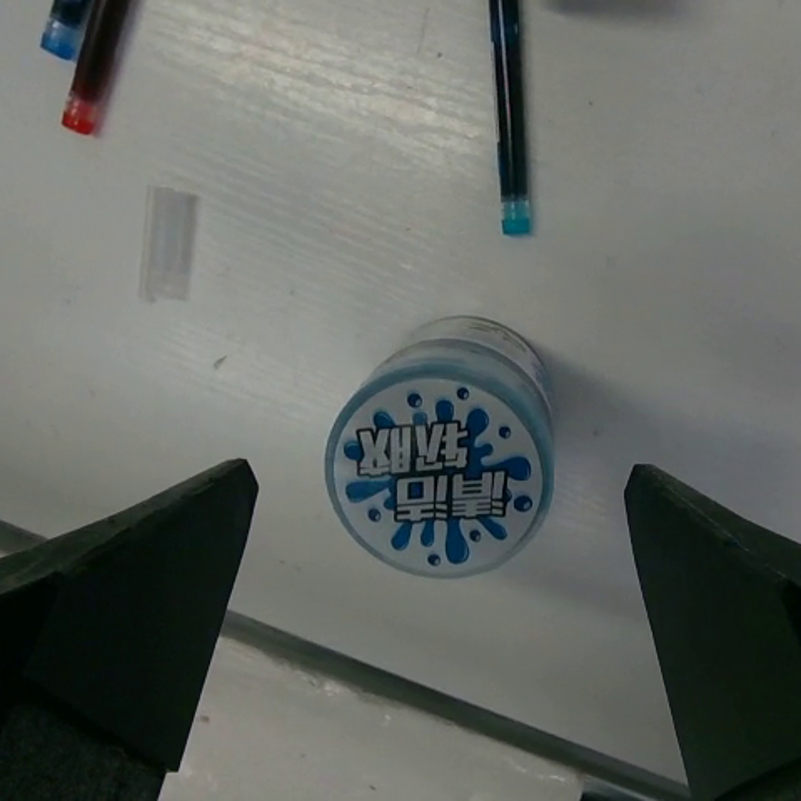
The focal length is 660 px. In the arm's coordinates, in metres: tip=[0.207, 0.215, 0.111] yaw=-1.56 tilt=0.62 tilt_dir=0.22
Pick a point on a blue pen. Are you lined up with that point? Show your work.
Blue pen: at (64, 32)
Spot straight below the gripper: (455, 441)
Error right in the image ≈ -0.144 m
Error up in the image ≈ 0.119 m
Image right, in the arm's axes = (cos(yaw), sin(yaw)) = (cos(-1.56), sin(-1.56)) = (0.011, -1.000)
Image up, in the arm's axes = (-sin(yaw), cos(yaw)) = (1.000, 0.011)
Move = error right · image right + error up · image up = -0.144 · (0.011, -1.000) + 0.119 · (1.000, 0.011) = (0.117, 0.145) m
Goal = tip + move = (0.207, 0.215) + (0.117, 0.145) = (0.324, 0.360) m
Distance to move = √(0.117² + 0.145²) = 0.186 m
Lined up (within 0.02 m)? 0.186 ≥ 0.02, so no
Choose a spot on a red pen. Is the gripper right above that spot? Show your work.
Red pen: at (104, 42)
Spot straight below the gripper: (455, 441)
Error right in the image ≈ -0.130 m
Error up in the image ≈ 0.115 m
Image right, in the arm's axes = (cos(yaw), sin(yaw)) = (cos(-1.56), sin(-1.56)) = (0.011, -1.000)
Image up, in the arm's axes = (-sin(yaw), cos(yaw)) = (1.000, 0.011)
Move = error right · image right + error up · image up = -0.130 · (0.011, -1.000) + 0.115 · (1.000, 0.011) = (0.114, 0.131) m
Goal = tip + move = (0.207, 0.215) + (0.114, 0.131) = (0.321, 0.346) m
Distance to move = √(0.114² + 0.131²) = 0.174 m
Lined up (within 0.02 m)? 0.174 ≥ 0.02, so no
